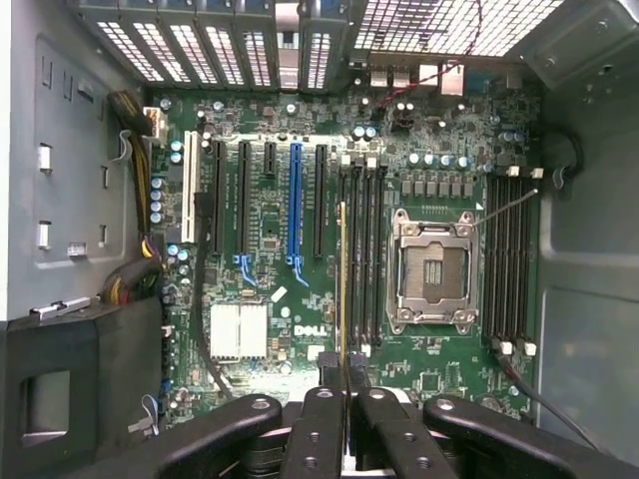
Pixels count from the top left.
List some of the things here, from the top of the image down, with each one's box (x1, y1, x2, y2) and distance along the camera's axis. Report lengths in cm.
1. green computer motherboard: [153, 78, 541, 426]; 32.0 cm
2. black cable bundle: [107, 91, 152, 234]; 24.6 cm
3. black cable bundle: [542, 124, 585, 181]; 29.9 cm
4. white expansion slot: [182, 132, 201, 243]; 30.1 cm
5. black memory slot: [210, 141, 227, 255]; 30.7 cm
6. black memory slot: [236, 141, 252, 253]; 31.0 cm
7. black memory slot: [264, 142, 277, 178]; 31.0 cm
8. blue expansion slot: [286, 143, 309, 287]; 31.0 cm
9. black memory slot: [313, 145, 327, 257]; 31.3 cm
10. black memory slot: [345, 166, 361, 345]; 32.0 cm
11. black memory slot: [358, 172, 374, 343]; 32.0 cm
12. black memory slot: [484, 177, 498, 338]; 32.5 cm
13. black memory slot: [494, 178, 507, 339]; 32.6 cm
14. black memory slot: [519, 179, 534, 339]; 32.5 cm
15. black memory slot: [501, 179, 516, 340]; 32.4 cm
16. black memory slot: [512, 182, 525, 337]; 32.8 cm
17. black cable bundle: [191, 193, 233, 399]; 29.5 cm
18. silver CPU socket: [386, 210, 479, 334]; 32.4 cm
19. black cable bundle: [496, 355, 612, 455]; 30.7 cm

